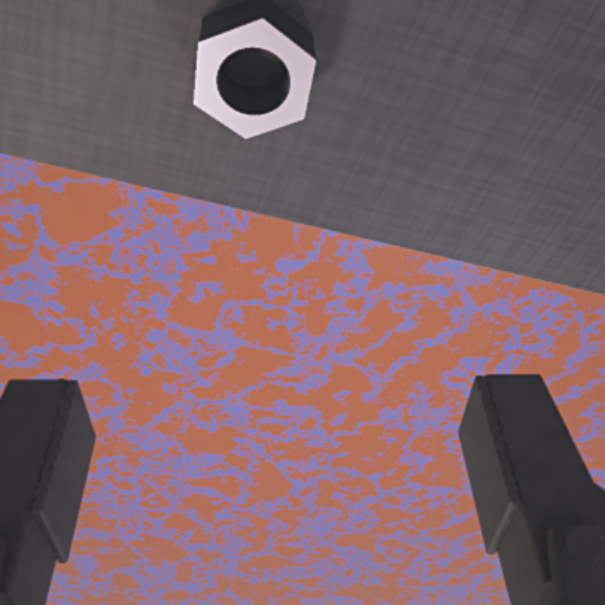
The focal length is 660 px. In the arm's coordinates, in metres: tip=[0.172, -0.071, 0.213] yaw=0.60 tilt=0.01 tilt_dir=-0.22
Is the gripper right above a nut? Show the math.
Nut: pixel (240, 99)
Going straight down, the gripper lands at: (273, 77)
Error right in the image: about -0.010 m
Error up in the image: about -0.002 m
Image right, in the arm's axes = (cos(yaw), sin(yaw)) = (cos(0.60), sin(0.60)) = (0.825, 0.565)
Image up, in the arm's axes = (-sin(yaw), cos(yaw)) = (-0.565, 0.825)
Move = error right * image right + error up * image up = -0.010 * (0.825, 0.565) + (-0.002) * (-0.565, 0.825) = (-0.007, -0.007) m
Target = tip + move = (0.172, -0.071) + (-0.007, -0.007) = (0.165, -0.078) m
Length of the move = sqrt((-0.007)^2 + (-0.007)^2) = 0.010 m
Lined up (within 0.02 m)? 0.010 < 0.02, so yes
